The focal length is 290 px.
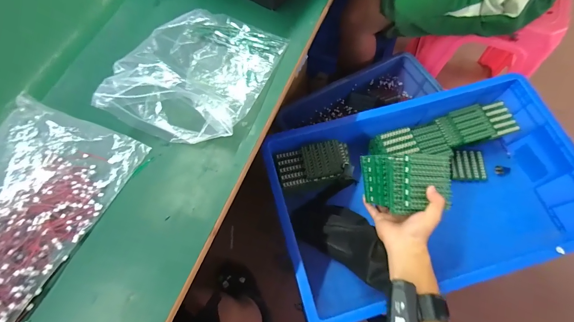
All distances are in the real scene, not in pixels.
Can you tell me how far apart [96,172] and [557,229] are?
0.913m

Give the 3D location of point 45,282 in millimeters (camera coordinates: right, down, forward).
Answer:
(-253, 127, 307)

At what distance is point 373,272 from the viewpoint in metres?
0.555

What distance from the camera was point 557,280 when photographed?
1068 millimetres

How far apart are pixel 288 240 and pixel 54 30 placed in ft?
2.865

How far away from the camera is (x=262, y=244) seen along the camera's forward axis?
3.282 feet

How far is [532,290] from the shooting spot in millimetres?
1109

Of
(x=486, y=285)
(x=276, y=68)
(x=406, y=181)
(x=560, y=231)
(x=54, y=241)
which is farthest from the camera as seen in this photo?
(x=486, y=285)

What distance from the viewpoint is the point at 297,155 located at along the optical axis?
0.697m

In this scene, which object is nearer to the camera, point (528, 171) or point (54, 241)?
point (54, 241)

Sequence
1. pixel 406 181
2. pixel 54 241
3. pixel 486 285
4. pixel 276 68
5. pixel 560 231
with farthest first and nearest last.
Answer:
pixel 486 285
pixel 560 231
pixel 406 181
pixel 276 68
pixel 54 241

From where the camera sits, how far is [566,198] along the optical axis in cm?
65.4

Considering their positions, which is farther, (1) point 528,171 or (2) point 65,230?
(1) point 528,171

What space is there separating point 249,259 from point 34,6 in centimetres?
94.4

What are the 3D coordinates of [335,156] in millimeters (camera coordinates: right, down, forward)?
(108, -9, 656)

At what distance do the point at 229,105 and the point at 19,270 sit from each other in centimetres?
28.0

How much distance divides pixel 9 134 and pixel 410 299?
1.697ft

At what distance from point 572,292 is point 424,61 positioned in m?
0.976

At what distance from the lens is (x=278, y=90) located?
16.00 inches

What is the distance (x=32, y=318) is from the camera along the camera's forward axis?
299mm

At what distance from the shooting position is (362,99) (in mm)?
944

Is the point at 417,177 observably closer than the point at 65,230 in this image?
No

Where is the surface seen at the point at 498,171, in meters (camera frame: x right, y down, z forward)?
(0.540, 0.026, 0.748)
